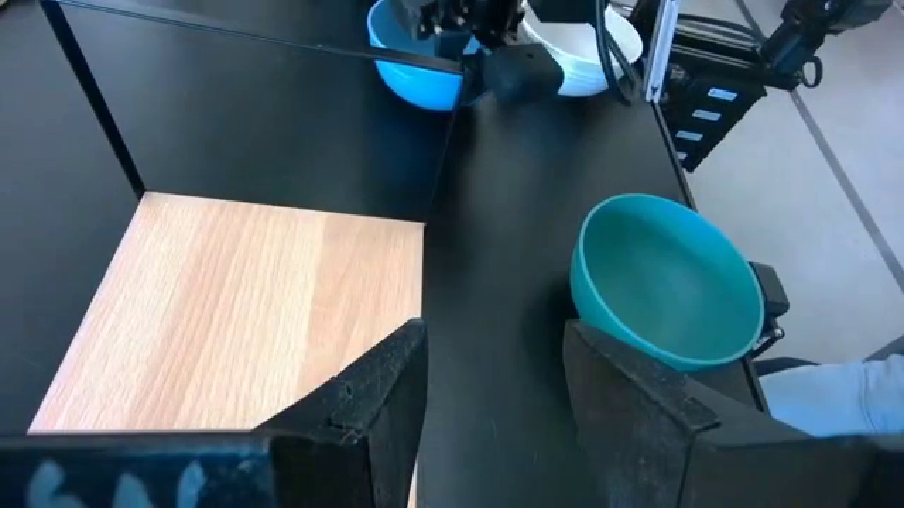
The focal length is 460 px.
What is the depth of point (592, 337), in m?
0.093
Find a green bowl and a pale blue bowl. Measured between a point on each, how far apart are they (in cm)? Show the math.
Green bowl: pixel (664, 280), depth ~ 40.2 cm
Pale blue bowl: pixel (428, 86), depth ~ 42.1 cm
Gap across the image ~ 27.4 cm
Depth gap = 42.1 - 40.2 = 1.9 cm
Distance = sqrt(gap across the image**2 + depth gap**2) = sqrt(27.4**2 + 1.9**2) = 27.5 cm
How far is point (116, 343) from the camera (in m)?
0.259
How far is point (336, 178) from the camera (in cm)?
40.8
